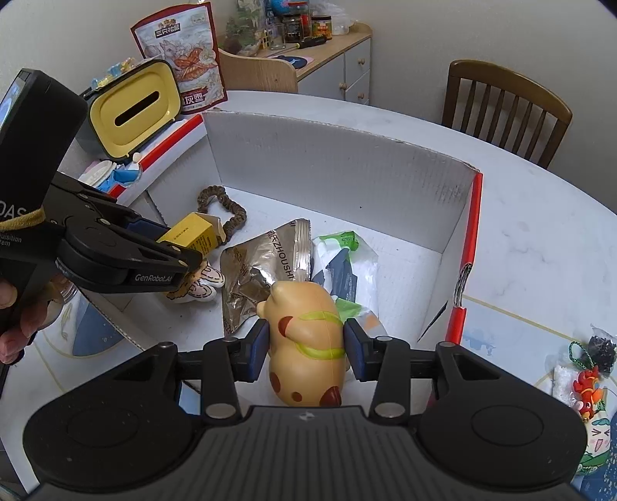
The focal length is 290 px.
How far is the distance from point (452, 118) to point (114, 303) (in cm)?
103.2

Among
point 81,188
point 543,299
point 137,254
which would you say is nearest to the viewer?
point 137,254

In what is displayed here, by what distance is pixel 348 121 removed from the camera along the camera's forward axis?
42.4 cm

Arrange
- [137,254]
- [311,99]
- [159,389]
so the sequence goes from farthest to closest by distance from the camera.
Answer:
[311,99] → [137,254] → [159,389]

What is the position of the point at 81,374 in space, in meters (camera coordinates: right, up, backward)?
(-0.234, -0.123, -0.215)

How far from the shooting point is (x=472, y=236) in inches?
5.93

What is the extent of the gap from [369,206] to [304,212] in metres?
0.075

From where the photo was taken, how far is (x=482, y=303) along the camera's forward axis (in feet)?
0.773

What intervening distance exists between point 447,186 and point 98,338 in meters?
0.364

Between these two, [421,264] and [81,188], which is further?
[421,264]

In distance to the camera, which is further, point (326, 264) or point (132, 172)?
point (132, 172)

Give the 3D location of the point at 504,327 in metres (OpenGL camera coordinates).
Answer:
(0.187, -0.066, -0.218)

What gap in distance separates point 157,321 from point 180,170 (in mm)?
153

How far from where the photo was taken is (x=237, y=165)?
0.307 meters

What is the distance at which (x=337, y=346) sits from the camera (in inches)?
5.05

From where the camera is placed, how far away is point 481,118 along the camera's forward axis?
2.545 feet

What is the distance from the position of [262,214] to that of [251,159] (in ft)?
0.204

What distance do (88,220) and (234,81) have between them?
1.838 feet

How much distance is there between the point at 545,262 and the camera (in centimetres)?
25.1

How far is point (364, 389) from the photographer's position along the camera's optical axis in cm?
20.2

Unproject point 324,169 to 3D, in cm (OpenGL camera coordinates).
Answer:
(1.8, 8.2, -26.1)

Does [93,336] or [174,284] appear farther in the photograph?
[93,336]

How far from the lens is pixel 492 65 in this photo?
23.77 inches
